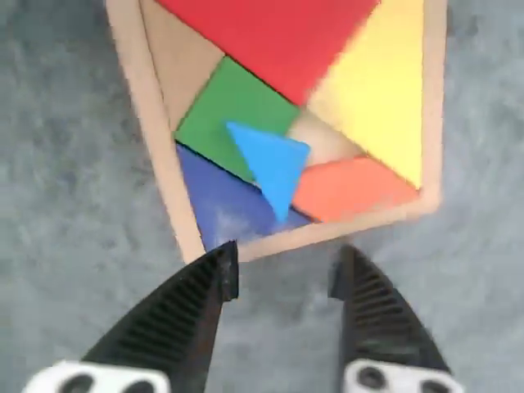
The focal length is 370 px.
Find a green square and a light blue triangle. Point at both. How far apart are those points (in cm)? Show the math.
Green square: pixel (226, 115), depth ~ 14.0 cm
Light blue triangle: pixel (271, 160), depth ~ 14.1 cm
Difference in the image plane ~ 2.4 cm
Depth difference = 14.1 - 14.0 = 0.1 cm
Straight-line distance = sqrt(difference in the image plane**2 + depth difference**2) = sqrt(2.4**2 + 0.1**2) = 2.4 cm
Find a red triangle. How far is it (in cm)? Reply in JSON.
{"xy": [279, 32], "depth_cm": 13.4}
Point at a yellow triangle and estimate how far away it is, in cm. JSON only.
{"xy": [386, 106], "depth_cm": 15.4}
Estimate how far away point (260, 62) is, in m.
0.136
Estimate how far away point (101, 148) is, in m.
0.144
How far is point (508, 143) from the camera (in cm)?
18.0
